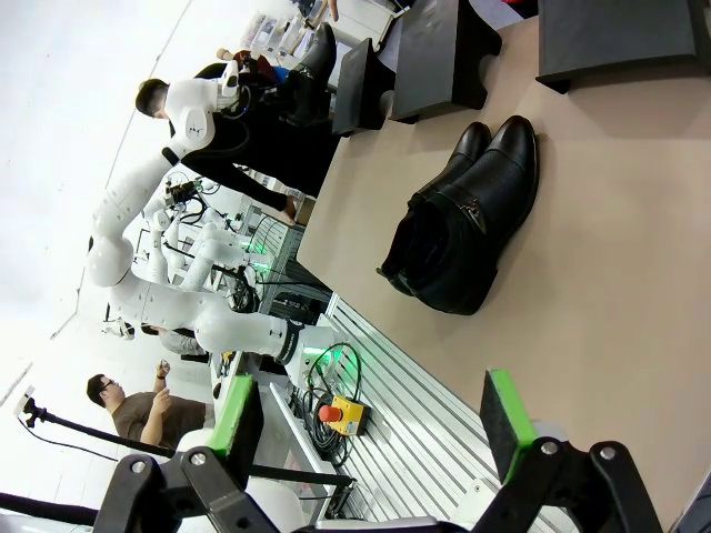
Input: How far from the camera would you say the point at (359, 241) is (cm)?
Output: ~88.2 cm
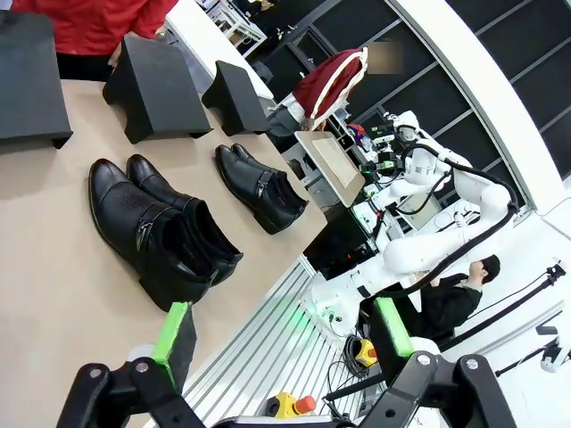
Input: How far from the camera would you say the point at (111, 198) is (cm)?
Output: ~42.4 cm
